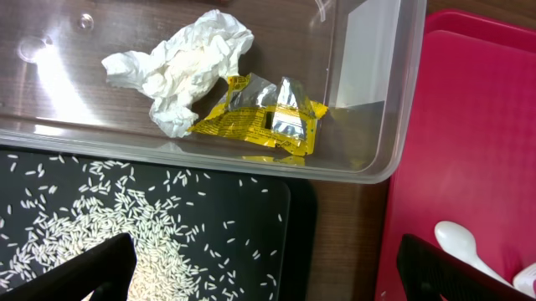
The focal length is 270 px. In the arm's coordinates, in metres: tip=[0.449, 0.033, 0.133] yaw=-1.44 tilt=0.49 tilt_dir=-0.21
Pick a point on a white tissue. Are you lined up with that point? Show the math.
White tissue: pixel (173, 74)
Going straight down, the gripper lands at: (238, 191)
Offset right in the image ≈ -0.049 m
Offset up in the image ≈ 0.088 m
Image right, in the arm's axes = (cos(yaw), sin(yaw)) = (cos(-1.44), sin(-1.44)) = (0.130, -0.991)
Image up, in the arm's axes = (-sin(yaw), cos(yaw)) = (0.991, 0.130)
Move = offset right × image right + offset up × image up = -0.049 × (0.130, -0.991) + 0.088 × (0.991, 0.130) = (0.081, 0.060) m
Goal = tip + move = (0.449, 0.033) + (0.081, 0.060) = (0.530, 0.093) m
Distance to move = √(0.081² + 0.060²) = 0.101 m
Lined up (within 0.02 m)? 0.101 ≥ 0.02, so no
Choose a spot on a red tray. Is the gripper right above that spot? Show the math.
Red tray: pixel (464, 179)
Going straight down, the gripper lands at: (238, 191)
Offset right in the image ≈ 0.234 m
Offset up in the image ≈ 0.010 m
Image right, in the arm's axes = (cos(yaw), sin(yaw)) = (cos(-1.44), sin(-1.44)) = (0.130, -0.991)
Image up, in the arm's axes = (-sin(yaw), cos(yaw)) = (0.991, 0.130)
Move = offset right × image right + offset up × image up = 0.234 × (0.130, -0.991) + 0.010 × (0.991, 0.130) = (0.040, -0.231) m
Goal = tip + move = (0.449, 0.033) + (0.040, -0.231) = (0.489, -0.198) m
Distance to move = √(0.040² + (-0.231)²) = 0.234 m
Lined up (within 0.02 m)? 0.234 ≥ 0.02, so no
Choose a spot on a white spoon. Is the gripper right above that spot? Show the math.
White spoon: pixel (455, 237)
Going straight down, the gripper lands at: (238, 191)
Offset right in the image ≈ 0.218 m
Offset up in the image ≈ -0.050 m
Image right, in the arm's axes = (cos(yaw), sin(yaw)) = (cos(-1.44), sin(-1.44)) = (0.130, -0.991)
Image up, in the arm's axes = (-sin(yaw), cos(yaw)) = (0.991, 0.130)
Move = offset right × image right + offset up × image up = 0.218 × (0.130, -0.991) + (-0.050) × (0.991, 0.130) = (-0.021, -0.223) m
Goal = tip + move = (0.449, 0.033) + (-0.021, -0.223) = (0.428, -0.190) m
Distance to move = √((-0.021)² + (-0.223)²) = 0.224 m
Lined up (within 0.02 m)? 0.224 ≥ 0.02, so no
